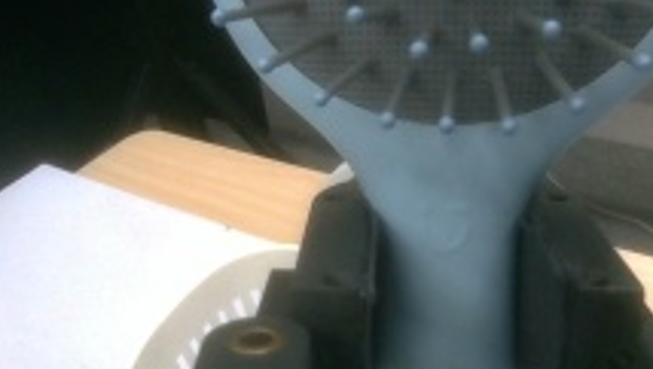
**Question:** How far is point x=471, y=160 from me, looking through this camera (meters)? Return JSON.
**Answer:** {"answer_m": 0.086}

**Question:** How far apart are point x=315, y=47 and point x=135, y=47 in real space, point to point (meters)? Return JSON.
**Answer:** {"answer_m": 1.520}

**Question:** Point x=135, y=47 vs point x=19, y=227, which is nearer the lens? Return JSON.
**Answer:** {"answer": "point x=19, y=227"}

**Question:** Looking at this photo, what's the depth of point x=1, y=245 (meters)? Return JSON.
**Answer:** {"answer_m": 0.474}

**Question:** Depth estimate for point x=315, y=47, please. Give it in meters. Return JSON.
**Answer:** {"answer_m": 0.087}

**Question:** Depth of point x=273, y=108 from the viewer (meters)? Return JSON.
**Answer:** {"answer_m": 1.763}

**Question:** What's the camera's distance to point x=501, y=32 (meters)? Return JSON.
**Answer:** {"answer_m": 0.083}

